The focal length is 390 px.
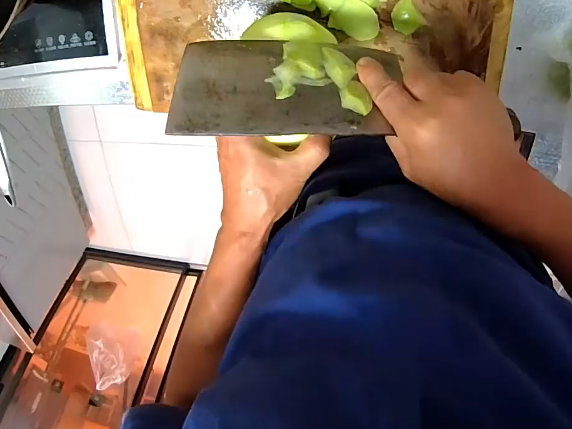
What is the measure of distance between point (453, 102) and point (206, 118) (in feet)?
0.577

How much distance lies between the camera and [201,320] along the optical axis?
1.183 feet

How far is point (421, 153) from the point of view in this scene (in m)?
0.262

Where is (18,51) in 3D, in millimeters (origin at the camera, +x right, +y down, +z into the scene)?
(-459, -262, 490)

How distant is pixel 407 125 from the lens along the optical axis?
25.7 cm

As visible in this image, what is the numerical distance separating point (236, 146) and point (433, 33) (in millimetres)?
270

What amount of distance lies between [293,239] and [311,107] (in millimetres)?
111

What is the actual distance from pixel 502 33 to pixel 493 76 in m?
0.058

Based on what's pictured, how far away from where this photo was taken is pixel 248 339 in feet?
0.977

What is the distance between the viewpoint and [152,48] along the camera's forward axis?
0.440 metres

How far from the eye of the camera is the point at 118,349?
4.485ft

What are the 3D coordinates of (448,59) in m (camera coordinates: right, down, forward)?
(0.195, -0.185, 0.406)

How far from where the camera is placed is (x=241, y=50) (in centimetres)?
30.5

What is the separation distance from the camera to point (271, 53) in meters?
0.308

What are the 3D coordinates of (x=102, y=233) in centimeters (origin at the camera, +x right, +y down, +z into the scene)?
(-95.7, 11.1, 184.7)

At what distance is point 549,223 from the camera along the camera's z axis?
0.247 meters
